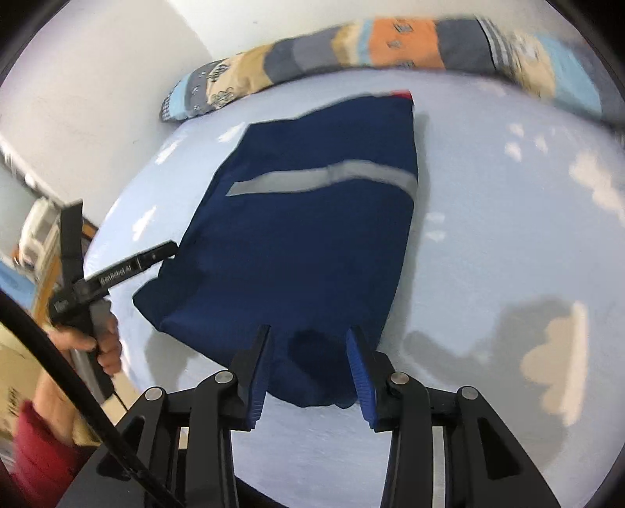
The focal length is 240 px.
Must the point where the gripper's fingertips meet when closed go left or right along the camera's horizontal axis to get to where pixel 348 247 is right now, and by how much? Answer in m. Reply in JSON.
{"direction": "right", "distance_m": 0.025}

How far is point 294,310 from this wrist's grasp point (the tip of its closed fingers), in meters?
0.025

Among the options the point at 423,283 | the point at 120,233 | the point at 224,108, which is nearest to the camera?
the point at 423,283

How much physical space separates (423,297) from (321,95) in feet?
1.508

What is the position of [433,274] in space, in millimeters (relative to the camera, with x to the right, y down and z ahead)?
(96, 5, 171)

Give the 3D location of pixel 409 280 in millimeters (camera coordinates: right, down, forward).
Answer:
(77, 10, 177)

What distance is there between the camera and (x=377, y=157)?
197mm

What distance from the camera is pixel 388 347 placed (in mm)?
159

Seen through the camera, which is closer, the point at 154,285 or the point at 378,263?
the point at 378,263

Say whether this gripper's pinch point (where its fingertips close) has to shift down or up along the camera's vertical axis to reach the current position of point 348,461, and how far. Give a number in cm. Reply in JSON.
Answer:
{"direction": "down", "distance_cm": 10.0}

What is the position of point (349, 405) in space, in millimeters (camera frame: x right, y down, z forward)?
(26, 95, 145)

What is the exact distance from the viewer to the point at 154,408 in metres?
0.053

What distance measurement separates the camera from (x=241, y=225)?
22.1cm

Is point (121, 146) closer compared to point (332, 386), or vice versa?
point (332, 386)

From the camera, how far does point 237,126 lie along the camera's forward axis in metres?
0.486

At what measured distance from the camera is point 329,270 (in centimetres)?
15.9

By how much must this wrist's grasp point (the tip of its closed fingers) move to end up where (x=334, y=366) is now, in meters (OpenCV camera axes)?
(0.012, 0.018, -0.004)

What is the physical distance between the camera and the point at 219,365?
7.80 inches

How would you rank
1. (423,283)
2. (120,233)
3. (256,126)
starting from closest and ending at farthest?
(423,283), (256,126), (120,233)

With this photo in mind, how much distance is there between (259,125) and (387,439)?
14.87 inches

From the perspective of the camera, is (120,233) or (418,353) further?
(120,233)

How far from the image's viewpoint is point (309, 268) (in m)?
0.165

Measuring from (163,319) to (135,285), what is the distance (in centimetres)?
17.4

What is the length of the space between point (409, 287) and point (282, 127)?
0.811ft

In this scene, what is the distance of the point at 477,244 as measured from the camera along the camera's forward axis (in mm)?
166

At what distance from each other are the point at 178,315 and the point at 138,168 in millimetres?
944

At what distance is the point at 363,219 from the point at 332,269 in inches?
1.84
